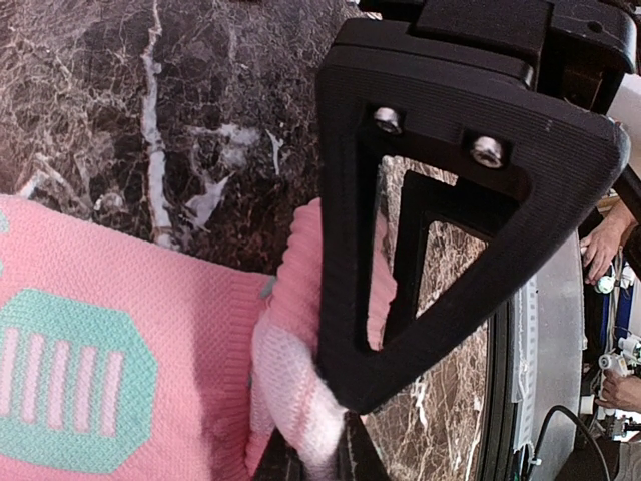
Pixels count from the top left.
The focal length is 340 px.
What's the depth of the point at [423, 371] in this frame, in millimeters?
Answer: 67 mm
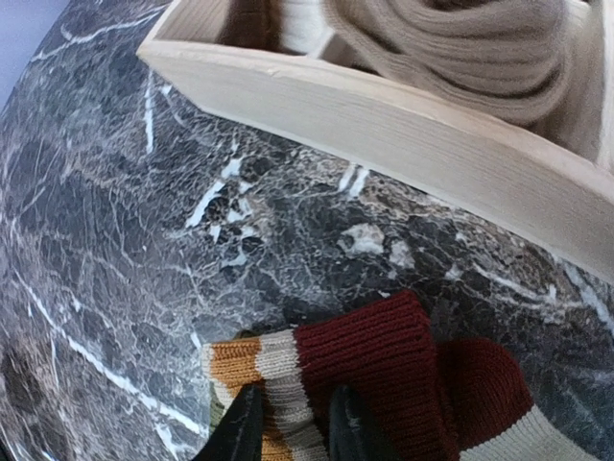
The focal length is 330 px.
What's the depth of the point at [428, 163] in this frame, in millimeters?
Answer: 89 mm
